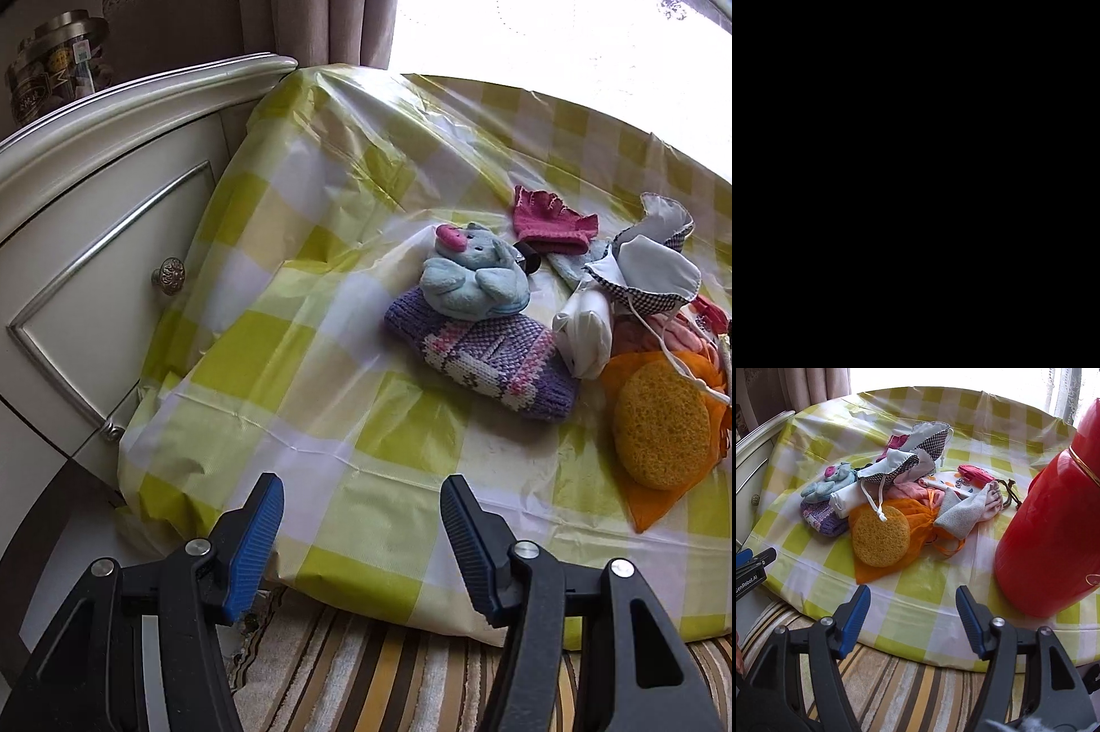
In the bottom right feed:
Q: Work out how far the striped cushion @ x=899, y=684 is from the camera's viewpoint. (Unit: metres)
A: 0.132 metres
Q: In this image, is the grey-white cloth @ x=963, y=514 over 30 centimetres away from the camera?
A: Nope
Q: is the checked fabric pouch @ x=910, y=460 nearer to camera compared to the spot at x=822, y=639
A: Nope
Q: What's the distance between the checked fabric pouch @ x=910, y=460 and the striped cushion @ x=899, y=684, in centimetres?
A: 26.4 centimetres
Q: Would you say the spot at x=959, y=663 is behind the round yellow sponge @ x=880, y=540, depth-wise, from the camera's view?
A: Nope
